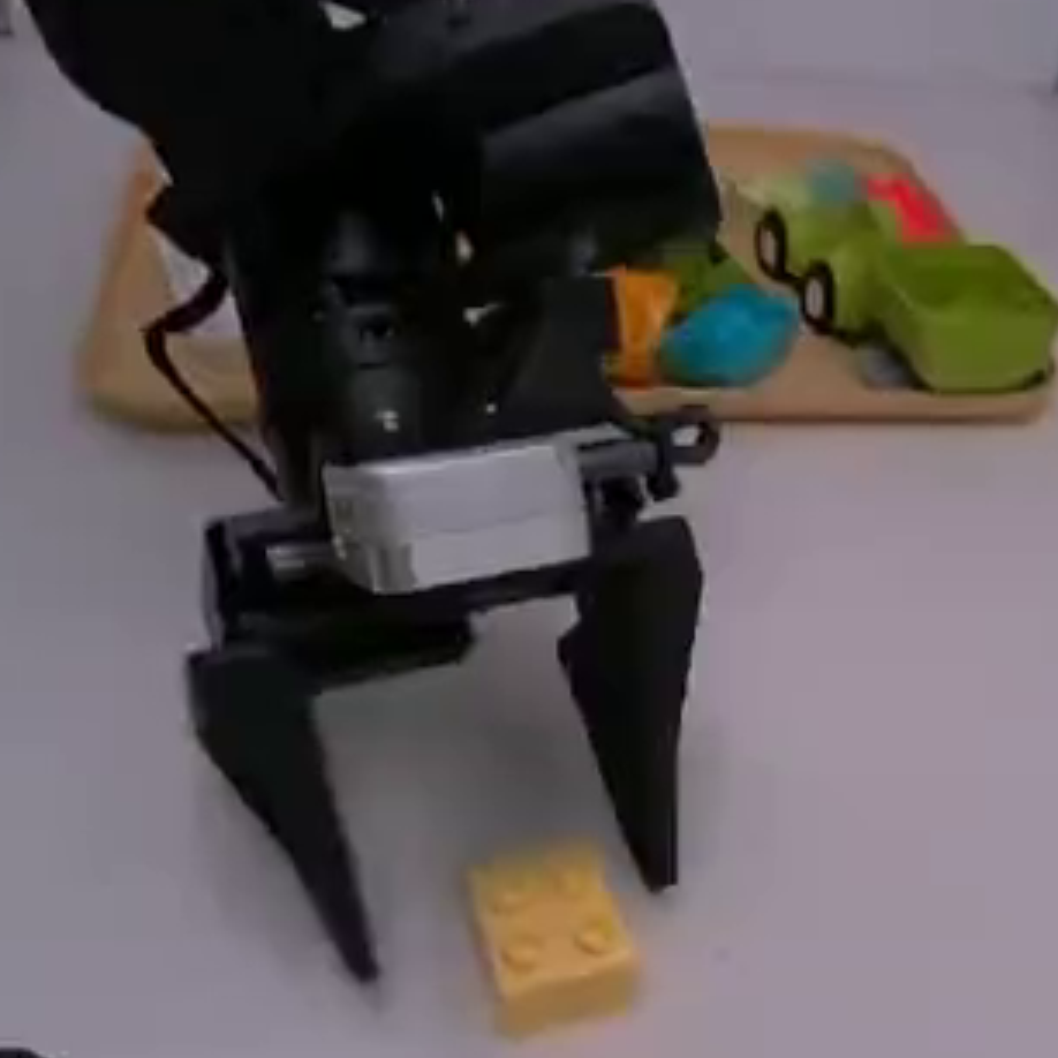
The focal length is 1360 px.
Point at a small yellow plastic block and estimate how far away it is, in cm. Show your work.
Location: (551, 935)
Edge pixels: (537, 854), (574, 1016)
Apparent span = √((574 − 537)² + (1016 − 854)²) = 166 px
True span ≈ 4.0 cm
Depth = focal length × true span / apparent span = 1360 × 4.0 / 166 = 32.8 cm
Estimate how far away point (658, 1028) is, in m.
0.316
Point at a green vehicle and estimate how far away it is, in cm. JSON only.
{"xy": [959, 305], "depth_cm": 55.5}
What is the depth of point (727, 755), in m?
0.385
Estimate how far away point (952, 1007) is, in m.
0.329
